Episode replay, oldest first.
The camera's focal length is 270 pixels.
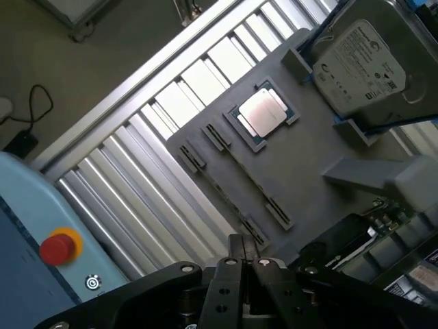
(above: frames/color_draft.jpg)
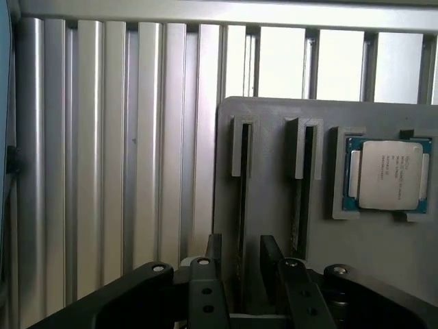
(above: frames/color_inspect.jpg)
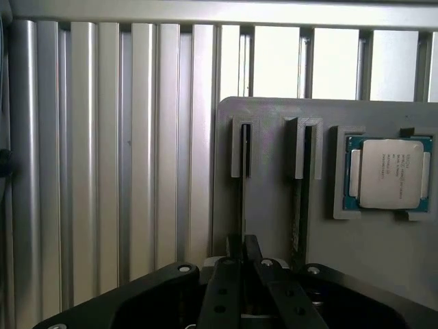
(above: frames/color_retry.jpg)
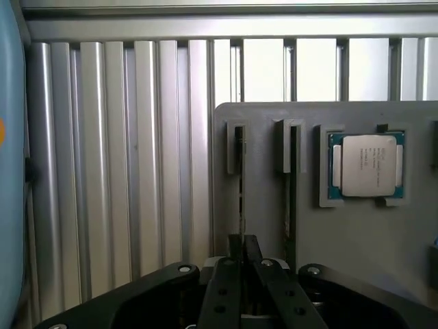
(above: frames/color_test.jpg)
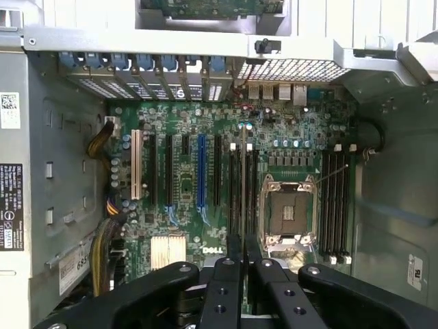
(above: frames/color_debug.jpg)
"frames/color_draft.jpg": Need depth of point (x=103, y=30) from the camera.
About 114.8 cm.
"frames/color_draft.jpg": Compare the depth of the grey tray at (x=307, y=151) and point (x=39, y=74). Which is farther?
That would be point (x=39, y=74).
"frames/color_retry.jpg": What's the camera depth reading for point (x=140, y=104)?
18.2 cm from the camera.
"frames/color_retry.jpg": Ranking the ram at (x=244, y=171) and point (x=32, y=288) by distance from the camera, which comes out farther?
It's point (x=32, y=288).
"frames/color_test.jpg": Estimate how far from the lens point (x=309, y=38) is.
Around 20.2 cm.
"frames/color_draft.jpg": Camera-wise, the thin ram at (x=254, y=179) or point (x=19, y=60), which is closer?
Looks like the thin ram at (x=254, y=179).
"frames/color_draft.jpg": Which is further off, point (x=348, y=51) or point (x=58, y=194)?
That would be point (x=58, y=194).
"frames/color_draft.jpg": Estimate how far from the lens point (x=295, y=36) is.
30.4 cm or so.
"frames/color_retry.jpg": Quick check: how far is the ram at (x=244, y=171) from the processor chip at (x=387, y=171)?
That's roughly 8.7 cm.
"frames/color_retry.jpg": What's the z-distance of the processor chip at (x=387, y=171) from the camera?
Looks like 16.1 cm.
